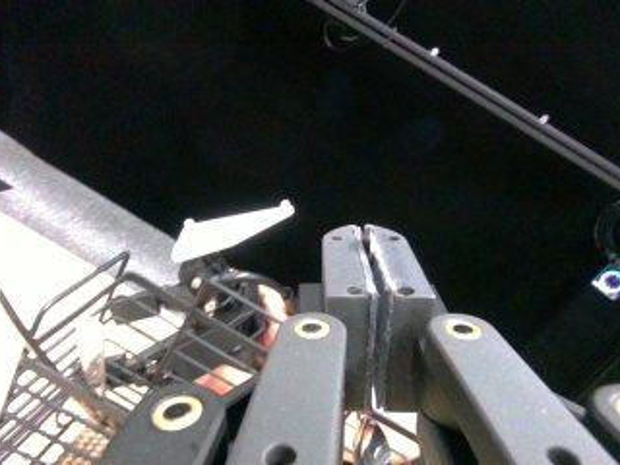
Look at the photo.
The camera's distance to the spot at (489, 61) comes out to 98.9 centimetres.
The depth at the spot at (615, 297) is 109.3 centimetres.
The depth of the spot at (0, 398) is 27.7 centimetres.
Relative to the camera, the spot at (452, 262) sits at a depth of 120.8 centimetres.
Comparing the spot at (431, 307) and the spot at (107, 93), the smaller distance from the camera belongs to the spot at (431, 307).
